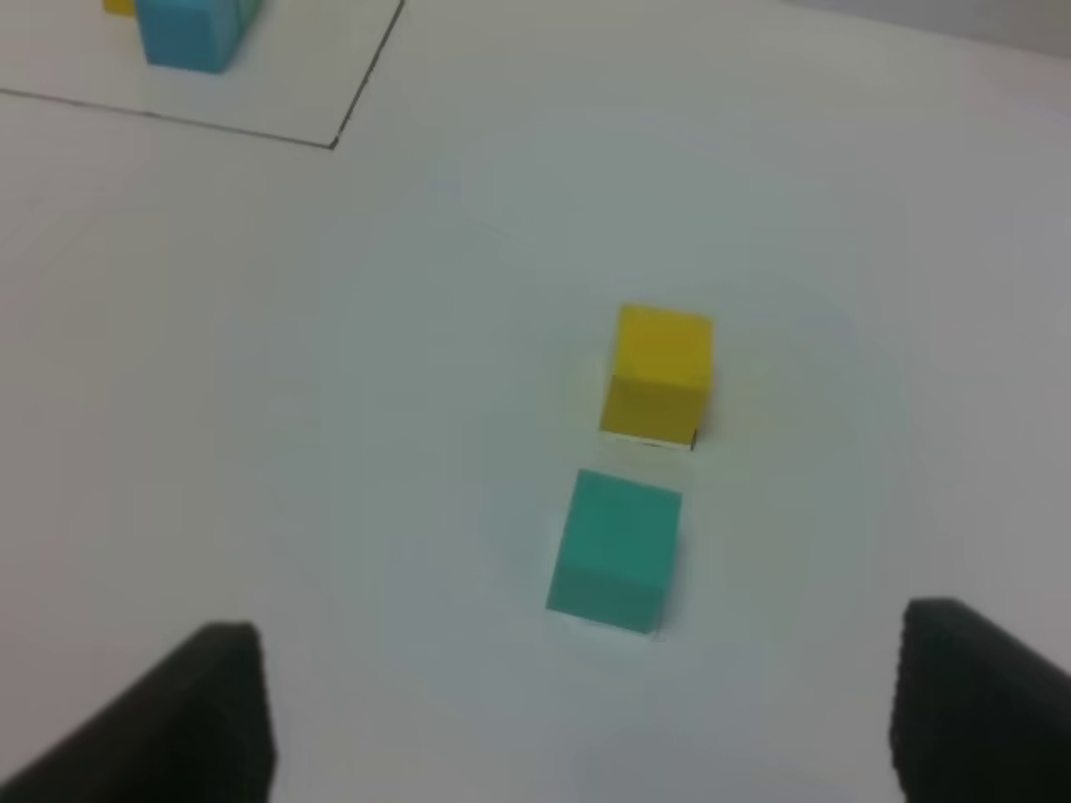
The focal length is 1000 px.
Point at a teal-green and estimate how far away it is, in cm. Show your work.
Pixel: (614, 546)
Edges: (602, 622), (636, 482)
Apparent size = sqrt((636 - 602)**2 + (622 - 482)**2) = 144 px
Actual size ~ 5.3 cm
Depth = focal length * actual size / apparent size = 1000 * 5.3 / 144 = 36.8 cm
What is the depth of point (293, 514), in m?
0.396
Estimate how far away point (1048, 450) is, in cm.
45.2
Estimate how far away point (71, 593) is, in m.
0.366
